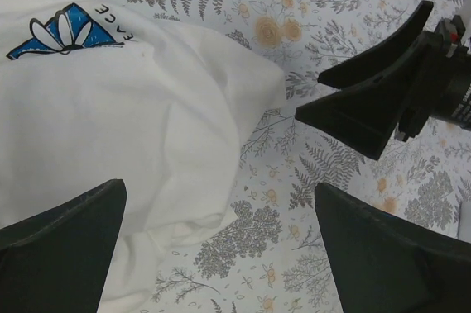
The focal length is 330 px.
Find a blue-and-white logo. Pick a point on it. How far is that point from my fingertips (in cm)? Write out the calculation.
Where the fingertips would meet: at (219, 188), depth ≈ 14.9 cm
Blue-and-white logo: at (71, 30), depth ≈ 26.5 cm
Ahead = object depth − fingertip depth = 26.5 − 14.9 = 11.6 cm
Right of the fingertips ≈ -12.2 cm
Down from the fingertips ≈ -11.5 cm
Total distance = √(ahead² + right² + down²) = √(11.6² + (-12.2)² + (-11.5)²) = 20.4 cm
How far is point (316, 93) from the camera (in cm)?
43.8
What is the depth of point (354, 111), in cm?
25.7
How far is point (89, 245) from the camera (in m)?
0.111
